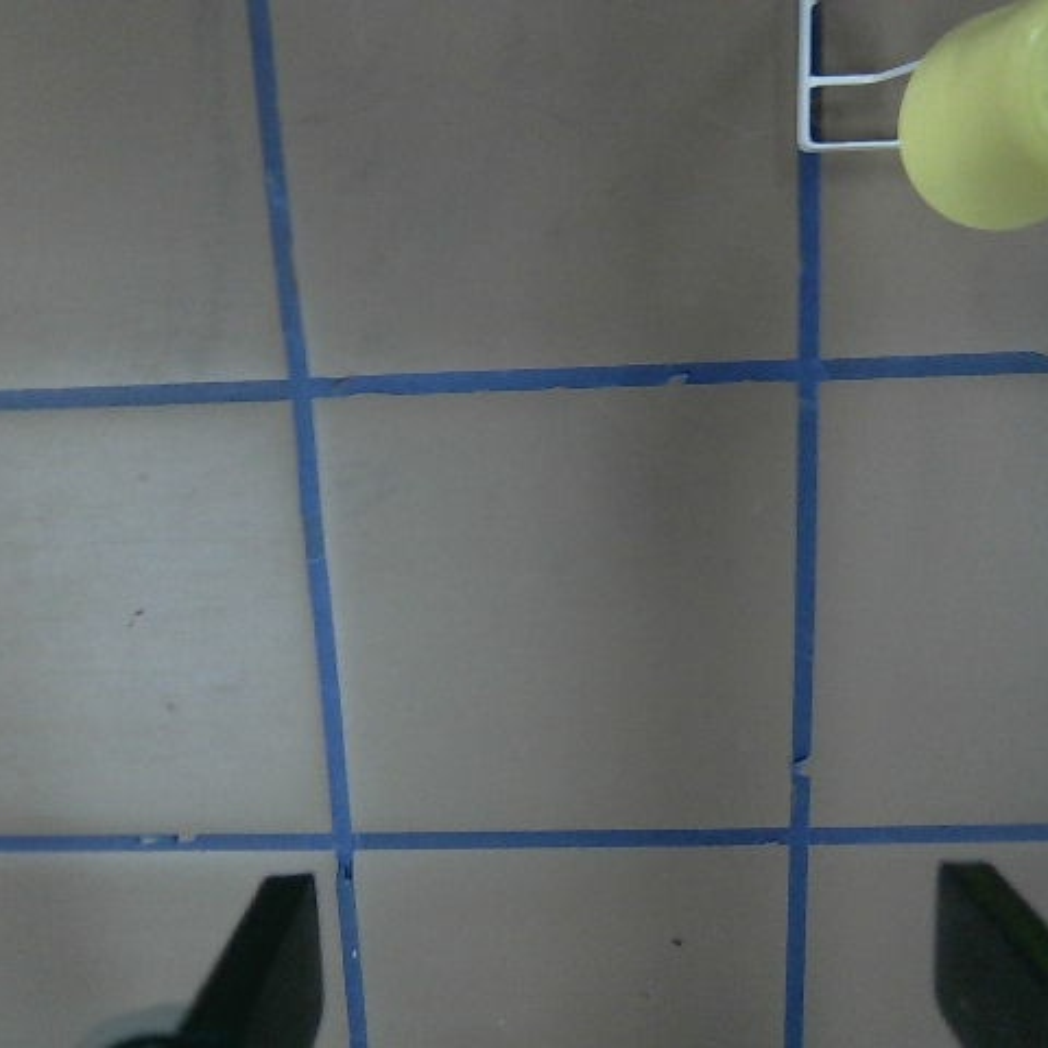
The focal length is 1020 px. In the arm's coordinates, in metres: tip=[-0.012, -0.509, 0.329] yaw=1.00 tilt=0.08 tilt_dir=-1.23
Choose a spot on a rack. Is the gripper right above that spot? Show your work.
Rack: at (815, 81)
Going straight down, the gripper lands at: (603, 525)
Offset right in the image ≈ 0.092 m
Offset up in the image ≈ 0.194 m
Image right, in the arm's axes = (cos(yaw), sin(yaw)) = (cos(1.00), sin(1.00)) = (0.540, 0.841)
Image up, in the arm's axes = (-sin(yaw), cos(yaw)) = (-0.841, 0.540)
Move = offset right × image right + offset up × image up = 0.092 × (0.540, 0.841) + 0.194 × (-0.841, 0.540) = (-0.113, 0.182) m
Target = tip + move = (-0.012, -0.509) + (-0.113, 0.182) = (-0.125, -0.327) m
Distance to move = √((-0.113)² + 0.182²) = 0.214 m
Lined up (within 0.02 m)? 0.214 ≥ 0.02, so no
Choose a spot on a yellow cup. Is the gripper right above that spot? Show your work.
Yellow cup: at (1044, 103)
Going straight down, the gripper lands at: (603, 525)
Offset right in the image ≈ 0.128 m
Offset up in the image ≈ 0.151 m
Image right, in the arm's axes = (cos(yaw), sin(yaw)) = (cos(1.00), sin(1.00)) = (0.540, 0.841)
Image up, in the arm's axes = (-sin(yaw), cos(yaw)) = (-0.841, 0.540)
Move = offset right × image right + offset up × image up = 0.128 × (0.540, 0.841) + 0.151 × (-0.841, 0.540) = (-0.058, 0.189) m
Target = tip + move = (-0.012, -0.509) + (-0.058, 0.189) = (-0.070, -0.320) m
Distance to move = √((-0.058)² + 0.189²) = 0.198 m
Lined up (within 0.02 m)? 0.198 ≥ 0.02, so no
